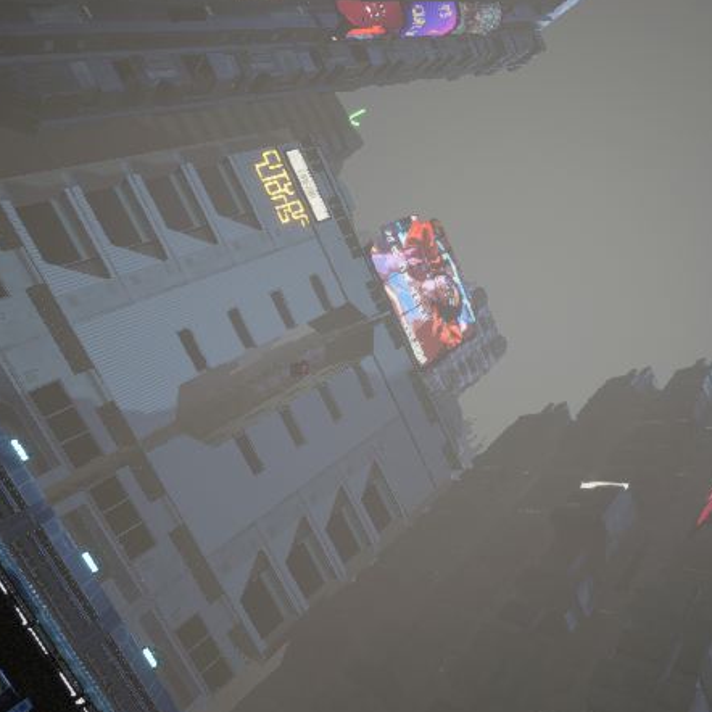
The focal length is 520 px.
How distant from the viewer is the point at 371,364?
6812 cm

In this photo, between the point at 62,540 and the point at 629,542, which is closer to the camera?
the point at 62,540

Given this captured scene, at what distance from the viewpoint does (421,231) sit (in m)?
77.7

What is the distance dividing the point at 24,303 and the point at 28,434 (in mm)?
11398

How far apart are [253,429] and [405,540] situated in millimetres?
28748

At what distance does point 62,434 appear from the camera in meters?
47.2

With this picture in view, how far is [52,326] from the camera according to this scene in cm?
5077

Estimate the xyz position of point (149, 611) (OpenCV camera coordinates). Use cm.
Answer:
(-1915, 2393, 4843)

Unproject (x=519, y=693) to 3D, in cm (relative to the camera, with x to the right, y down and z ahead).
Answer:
(1328, 2733, 3985)

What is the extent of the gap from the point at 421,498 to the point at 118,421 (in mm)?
38799

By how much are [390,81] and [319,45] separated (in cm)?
1616

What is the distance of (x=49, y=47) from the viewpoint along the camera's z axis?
46586 millimetres

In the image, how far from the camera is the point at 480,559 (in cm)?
6340

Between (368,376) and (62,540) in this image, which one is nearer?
(62,540)

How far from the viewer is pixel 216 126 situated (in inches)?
3052

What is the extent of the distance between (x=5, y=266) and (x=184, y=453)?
74.1 ft

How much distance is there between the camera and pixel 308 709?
177 feet

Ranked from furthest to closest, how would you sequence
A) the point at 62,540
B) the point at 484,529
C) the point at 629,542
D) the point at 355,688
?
the point at 484,529 > the point at 629,542 > the point at 355,688 > the point at 62,540

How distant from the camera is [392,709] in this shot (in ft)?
155

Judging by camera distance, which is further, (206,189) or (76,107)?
(206,189)

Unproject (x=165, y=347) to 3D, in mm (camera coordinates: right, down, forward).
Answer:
(-19098, -745, 53457)

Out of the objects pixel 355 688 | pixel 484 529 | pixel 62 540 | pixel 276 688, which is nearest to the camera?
pixel 62 540

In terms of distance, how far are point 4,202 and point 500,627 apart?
59.8 m
